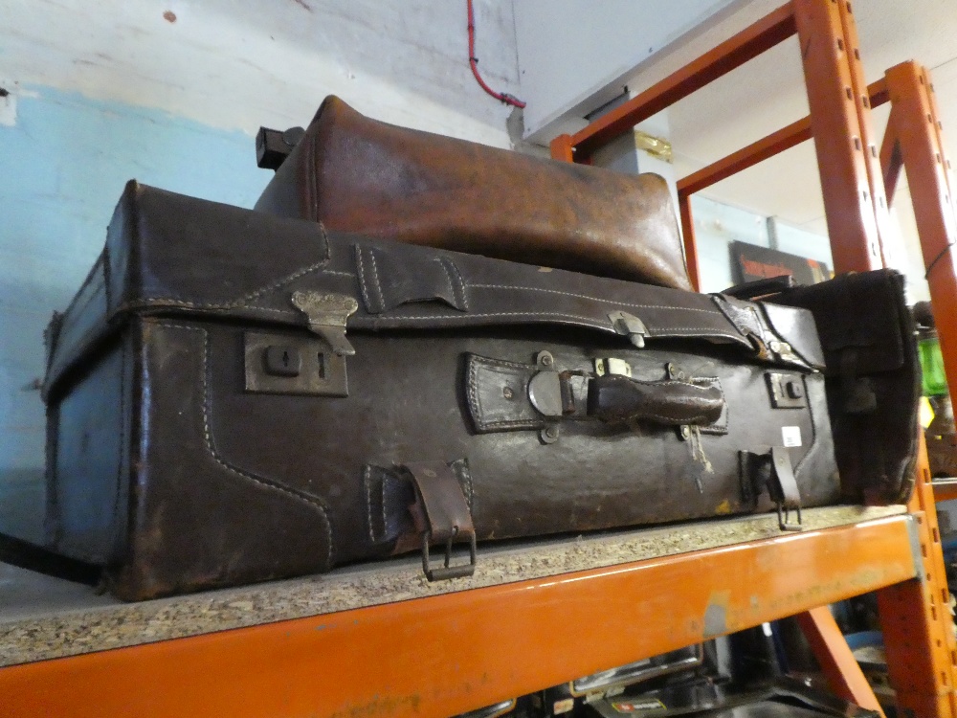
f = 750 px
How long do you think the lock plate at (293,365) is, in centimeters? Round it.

Approx. 8 centimeters.

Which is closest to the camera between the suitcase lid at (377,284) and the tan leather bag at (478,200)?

The suitcase lid.

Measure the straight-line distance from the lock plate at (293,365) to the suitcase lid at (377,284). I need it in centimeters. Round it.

Approx. 10 centimeters.

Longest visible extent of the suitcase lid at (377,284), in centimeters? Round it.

Approx. 58 centimeters.

